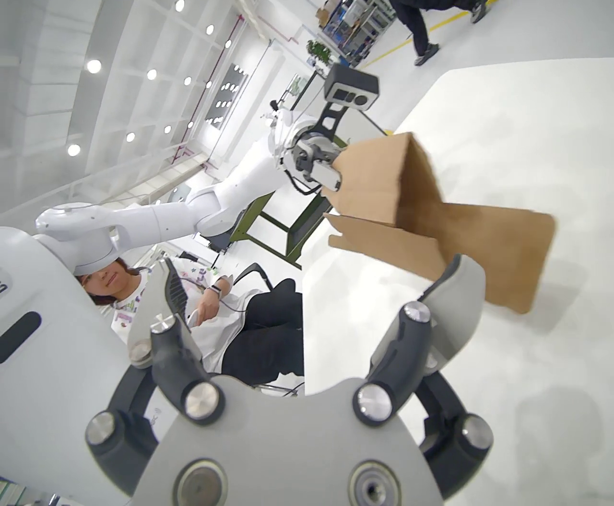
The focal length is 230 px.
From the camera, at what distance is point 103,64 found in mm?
3412

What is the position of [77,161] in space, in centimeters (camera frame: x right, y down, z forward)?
(-418.0, -140.4, 385.3)

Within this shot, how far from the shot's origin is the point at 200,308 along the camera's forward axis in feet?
2.650

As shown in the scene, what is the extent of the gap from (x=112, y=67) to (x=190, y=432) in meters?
5.536

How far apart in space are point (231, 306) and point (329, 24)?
373.3 cm

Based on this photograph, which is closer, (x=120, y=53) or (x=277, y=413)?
(x=277, y=413)

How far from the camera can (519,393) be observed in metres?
0.159

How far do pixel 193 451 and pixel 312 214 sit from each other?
3.949 ft

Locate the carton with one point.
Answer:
(422, 216)

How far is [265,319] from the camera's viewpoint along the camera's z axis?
0.859 m

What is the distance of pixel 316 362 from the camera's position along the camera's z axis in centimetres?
40.1

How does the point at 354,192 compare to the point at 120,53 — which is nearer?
the point at 354,192

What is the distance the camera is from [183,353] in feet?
0.218

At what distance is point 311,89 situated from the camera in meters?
1.381

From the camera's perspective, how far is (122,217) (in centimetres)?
45.9

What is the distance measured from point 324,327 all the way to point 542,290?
32.6 centimetres

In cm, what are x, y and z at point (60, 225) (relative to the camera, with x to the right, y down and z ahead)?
(-44.4, -2.3, 37.6)

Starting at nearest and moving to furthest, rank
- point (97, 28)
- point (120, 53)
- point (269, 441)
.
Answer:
1. point (269, 441)
2. point (97, 28)
3. point (120, 53)
